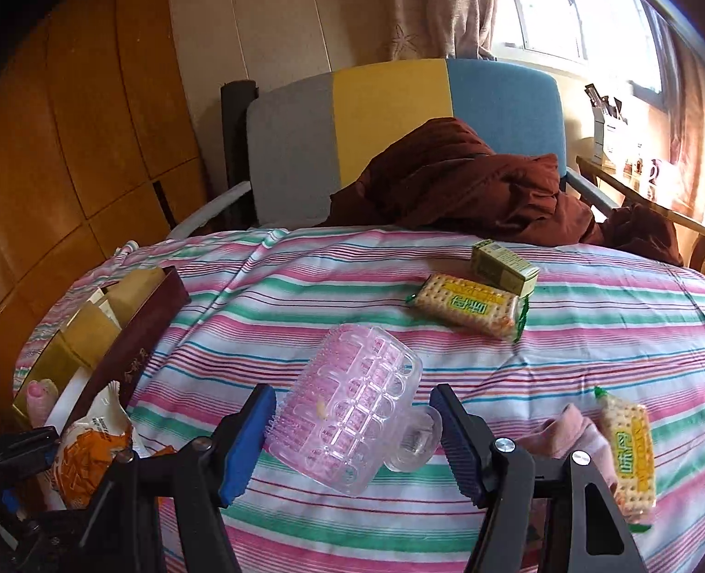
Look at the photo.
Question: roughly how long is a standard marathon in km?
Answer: about 42.2 km

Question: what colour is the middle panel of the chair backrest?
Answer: The middle panel is yellow.

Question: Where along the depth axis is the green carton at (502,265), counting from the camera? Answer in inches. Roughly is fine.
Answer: 10

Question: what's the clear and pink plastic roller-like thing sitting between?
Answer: It's between the two gripper fingers.

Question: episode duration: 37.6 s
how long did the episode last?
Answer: The episode lasted 37.6 s.

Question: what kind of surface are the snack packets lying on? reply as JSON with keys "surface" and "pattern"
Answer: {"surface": "fabric cover", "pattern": "striped"}

